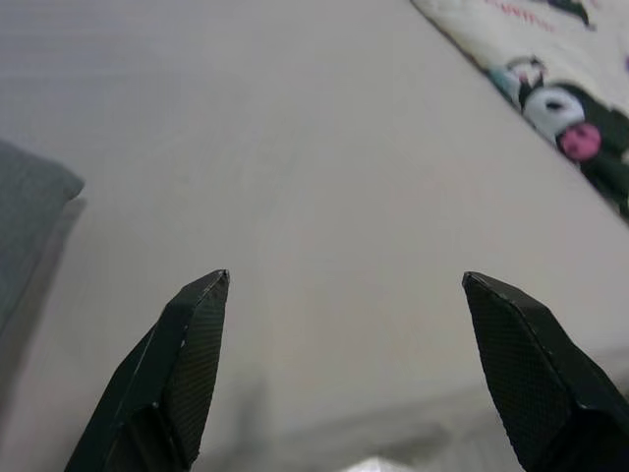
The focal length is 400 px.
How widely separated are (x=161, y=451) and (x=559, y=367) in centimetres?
7.2

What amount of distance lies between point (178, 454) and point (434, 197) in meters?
0.434

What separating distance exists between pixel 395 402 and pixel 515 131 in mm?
414

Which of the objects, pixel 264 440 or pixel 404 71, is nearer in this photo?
pixel 264 440

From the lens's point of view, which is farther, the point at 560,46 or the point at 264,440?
the point at 560,46

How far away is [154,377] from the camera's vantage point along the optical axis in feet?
0.225

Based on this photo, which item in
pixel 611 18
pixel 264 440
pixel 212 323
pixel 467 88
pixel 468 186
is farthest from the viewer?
pixel 611 18

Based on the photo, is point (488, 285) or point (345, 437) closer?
point (488, 285)

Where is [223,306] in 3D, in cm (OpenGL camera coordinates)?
(-2.5, -2.0, -10.7)

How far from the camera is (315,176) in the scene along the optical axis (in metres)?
0.472

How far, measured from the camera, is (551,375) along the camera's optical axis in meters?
0.069

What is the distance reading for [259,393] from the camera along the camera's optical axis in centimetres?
33.0

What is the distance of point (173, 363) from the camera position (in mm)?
71

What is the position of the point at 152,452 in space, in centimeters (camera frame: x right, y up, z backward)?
(-2.8, -3.8, -6.8)

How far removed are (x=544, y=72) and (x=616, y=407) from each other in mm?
637

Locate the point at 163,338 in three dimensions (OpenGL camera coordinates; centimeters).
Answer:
(-2.9, -2.1, -7.6)

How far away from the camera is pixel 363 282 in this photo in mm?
390

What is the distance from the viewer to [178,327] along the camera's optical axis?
78 mm

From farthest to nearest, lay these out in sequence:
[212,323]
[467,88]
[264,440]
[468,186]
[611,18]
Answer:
[611,18] > [467,88] > [468,186] > [264,440] > [212,323]

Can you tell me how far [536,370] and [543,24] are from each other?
0.831m

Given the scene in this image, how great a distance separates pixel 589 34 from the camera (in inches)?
28.31

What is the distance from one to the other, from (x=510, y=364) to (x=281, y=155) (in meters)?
0.434

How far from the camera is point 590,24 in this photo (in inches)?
29.27
